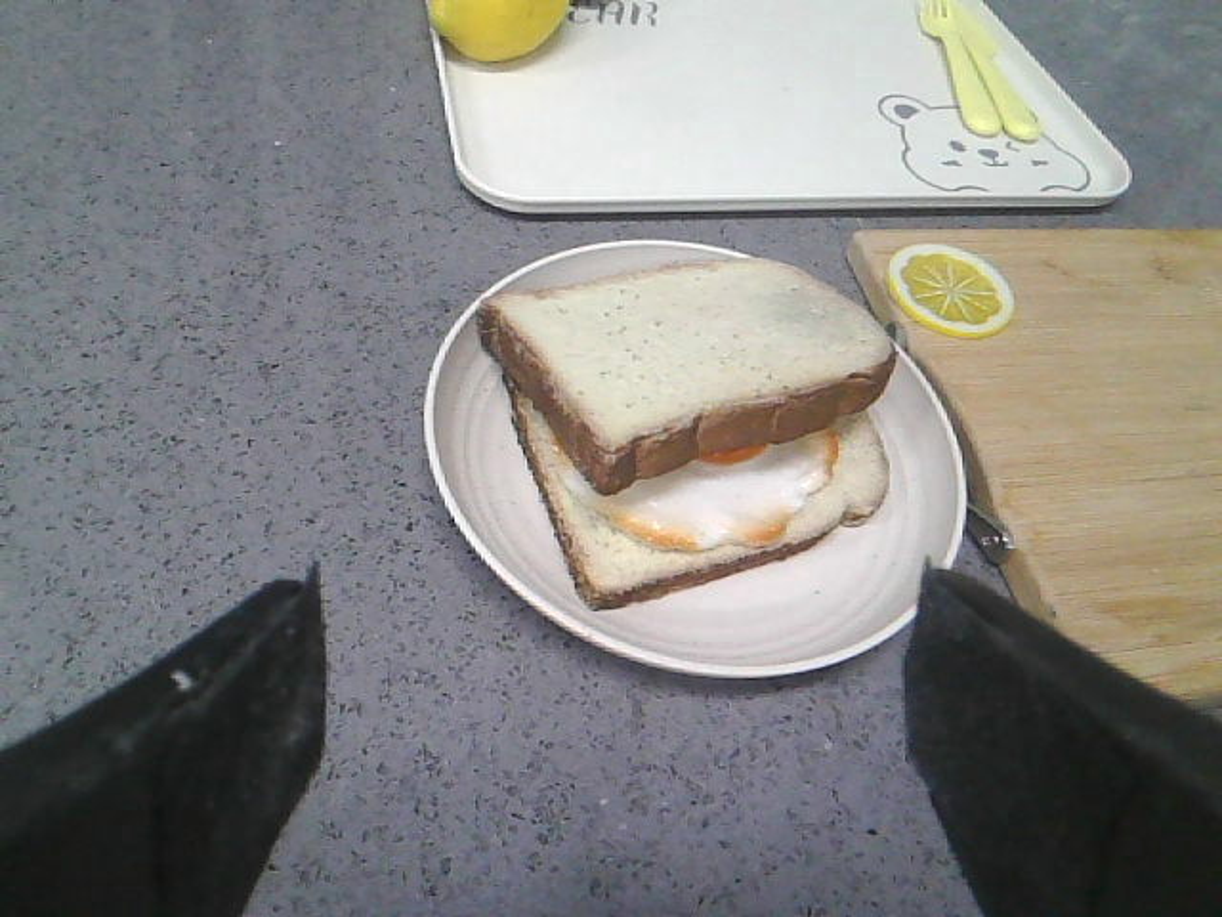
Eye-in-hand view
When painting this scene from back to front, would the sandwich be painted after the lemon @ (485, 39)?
Yes

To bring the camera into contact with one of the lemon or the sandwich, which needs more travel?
The lemon

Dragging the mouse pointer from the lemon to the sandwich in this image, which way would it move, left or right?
Right

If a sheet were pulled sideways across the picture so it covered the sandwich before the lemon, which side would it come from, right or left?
Right

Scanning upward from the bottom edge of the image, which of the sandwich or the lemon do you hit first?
The sandwich

